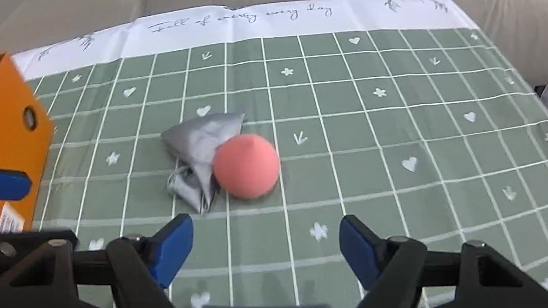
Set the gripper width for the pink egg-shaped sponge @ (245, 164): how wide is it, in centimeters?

Best guess: 5.0 cm.

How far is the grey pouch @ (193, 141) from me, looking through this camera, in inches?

11.5 in from the camera.

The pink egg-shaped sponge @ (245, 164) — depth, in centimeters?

25.7 cm, roughly.

